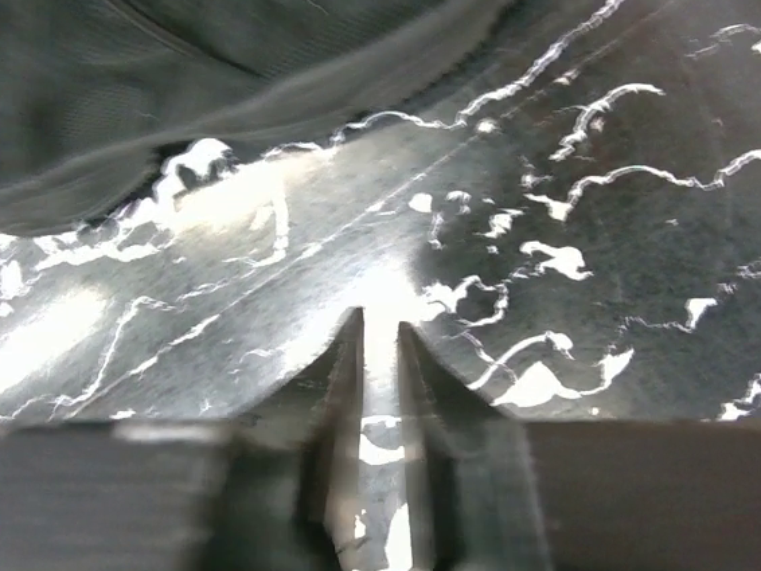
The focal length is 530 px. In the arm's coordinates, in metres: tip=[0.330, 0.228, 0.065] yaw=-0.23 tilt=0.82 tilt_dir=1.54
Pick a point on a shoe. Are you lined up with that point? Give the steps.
Shoe: at (272, 54)
Where the gripper would land if lowered vertically: (407, 302)
Error right in the image: about -0.033 m
Error up in the image: about 0.082 m
Image right, in the arm's axes = (cos(yaw), sin(yaw)) = (cos(-0.23), sin(-0.23)) = (0.974, -0.228)
Image up, in the arm's axes = (-sin(yaw), cos(yaw)) = (0.228, 0.974)
Move = error right * image right + error up * image up = -0.033 * (0.974, -0.228) + 0.082 * (0.228, 0.974) = (-0.013, 0.087) m
Goal = tip + move = (0.330, 0.228) + (-0.013, 0.087) = (0.317, 0.315) m
Length of the move = sqrt((-0.013)^2 + 0.087^2) = 0.088 m
Lined up (within 0.02 m)? 0.088 >= 0.02, so no
